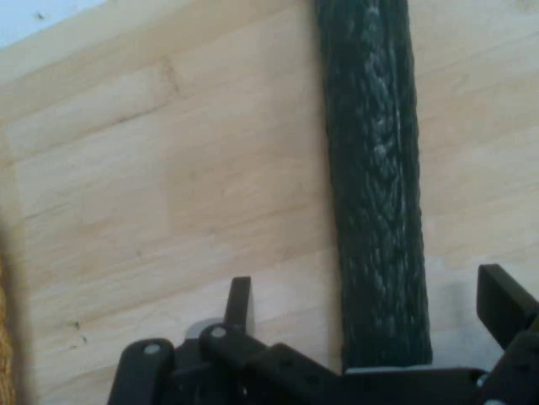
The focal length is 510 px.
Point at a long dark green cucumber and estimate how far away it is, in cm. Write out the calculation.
Position in the image: (367, 58)
Edge pixels: (332, 185), (419, 178)
Apparent span = √((419 - 332)² + (185 - 178)²) = 87 px
Physical span ≈ 3.3 cm
Distance from the camera = focal length × physical span / apparent span = 510 × 3.3 / 87 = 19.3 cm
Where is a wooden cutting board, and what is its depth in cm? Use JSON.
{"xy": [163, 160], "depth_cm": 25.6}
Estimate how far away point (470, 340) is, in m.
0.211
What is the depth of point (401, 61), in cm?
19.8
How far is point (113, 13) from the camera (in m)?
0.274
